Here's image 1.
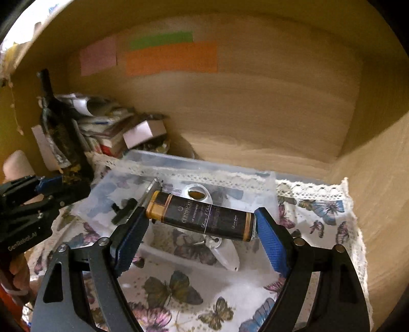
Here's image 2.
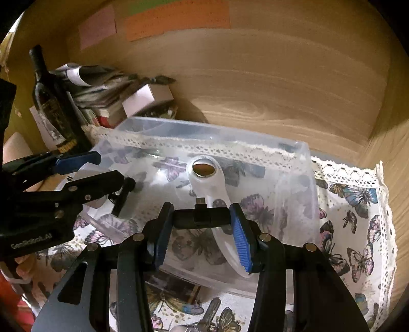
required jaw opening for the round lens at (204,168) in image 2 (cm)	2.6
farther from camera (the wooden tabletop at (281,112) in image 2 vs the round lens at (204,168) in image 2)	wooden tabletop
